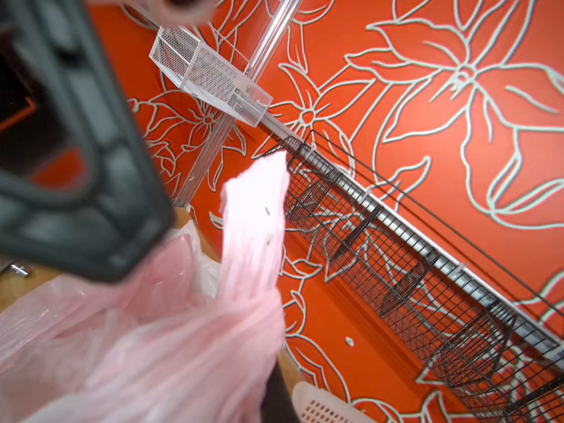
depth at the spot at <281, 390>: 6.6 cm
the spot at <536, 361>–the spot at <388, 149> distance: 40.8 cm
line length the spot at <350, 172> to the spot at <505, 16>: 35.3 cm
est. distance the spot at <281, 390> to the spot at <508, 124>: 58.5 cm
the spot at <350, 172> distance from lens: 57.1 cm
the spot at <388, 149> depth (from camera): 53.6 cm
